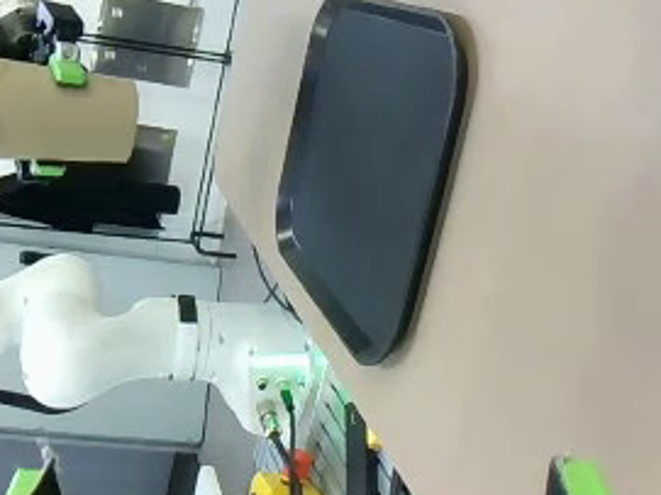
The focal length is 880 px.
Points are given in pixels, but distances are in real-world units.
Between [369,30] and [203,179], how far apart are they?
12.709 ft

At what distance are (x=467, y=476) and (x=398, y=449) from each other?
9.6 cm

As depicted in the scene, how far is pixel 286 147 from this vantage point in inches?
37.17

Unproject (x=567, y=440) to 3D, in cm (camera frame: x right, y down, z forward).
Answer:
(12.1, 9.8, 43.2)

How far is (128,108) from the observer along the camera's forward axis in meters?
0.69

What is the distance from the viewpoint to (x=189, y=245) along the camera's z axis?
459.7 cm

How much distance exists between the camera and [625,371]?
0.40m

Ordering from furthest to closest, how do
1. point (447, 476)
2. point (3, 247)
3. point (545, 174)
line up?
point (3, 247)
point (447, 476)
point (545, 174)

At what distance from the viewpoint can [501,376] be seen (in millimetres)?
500

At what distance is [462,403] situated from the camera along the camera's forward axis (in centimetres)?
53.8

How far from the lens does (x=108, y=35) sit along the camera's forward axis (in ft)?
13.73

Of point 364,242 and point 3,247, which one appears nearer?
point 364,242

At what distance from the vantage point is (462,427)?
0.53 m

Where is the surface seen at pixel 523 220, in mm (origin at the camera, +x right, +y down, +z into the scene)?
(110, -15, 496)

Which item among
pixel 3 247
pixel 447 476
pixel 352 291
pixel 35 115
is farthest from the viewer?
pixel 3 247

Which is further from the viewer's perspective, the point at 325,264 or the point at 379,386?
the point at 325,264

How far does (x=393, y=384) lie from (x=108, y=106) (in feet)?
1.02

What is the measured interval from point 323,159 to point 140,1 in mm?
3669

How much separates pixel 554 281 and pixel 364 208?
0.903ft

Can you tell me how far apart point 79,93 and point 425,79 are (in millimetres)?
269

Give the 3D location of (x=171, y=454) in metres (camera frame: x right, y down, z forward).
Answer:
(-0.919, 1.214, 4.997)

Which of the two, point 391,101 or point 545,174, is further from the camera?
point 391,101

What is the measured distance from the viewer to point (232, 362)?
1151 millimetres
